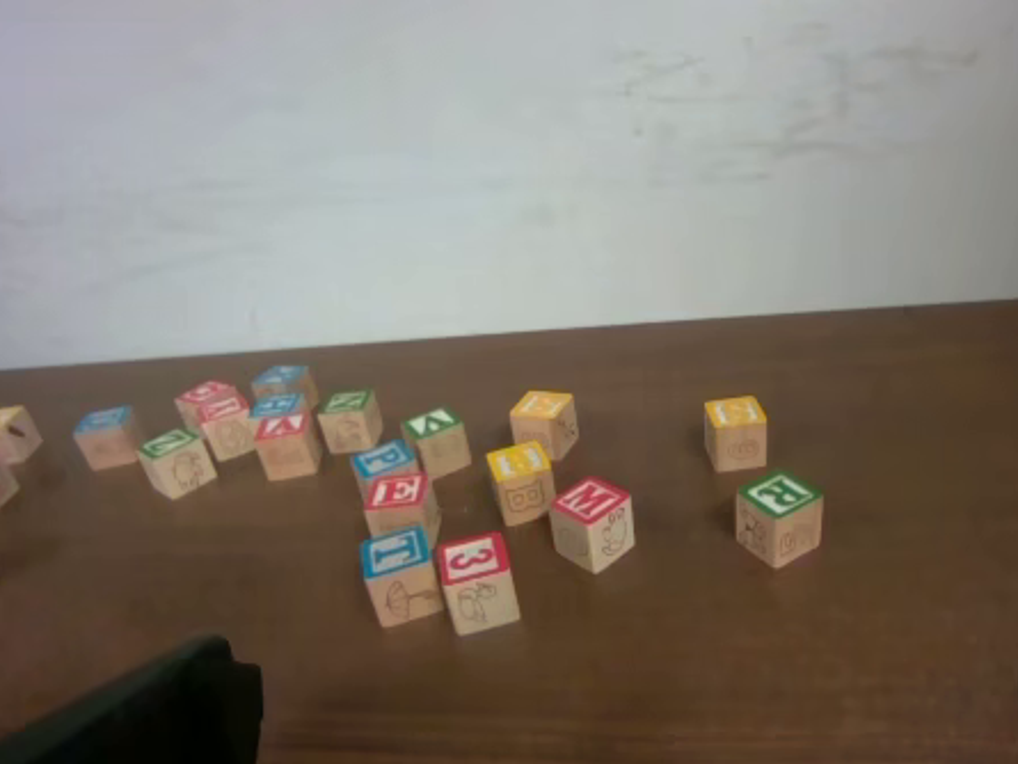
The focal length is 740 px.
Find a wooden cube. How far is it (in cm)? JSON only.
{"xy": [781, 502], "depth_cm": 35.0}
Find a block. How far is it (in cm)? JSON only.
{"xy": [593, 529], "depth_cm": 35.1}
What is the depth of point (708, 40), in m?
0.516
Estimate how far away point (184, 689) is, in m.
0.078
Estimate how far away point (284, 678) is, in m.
0.324
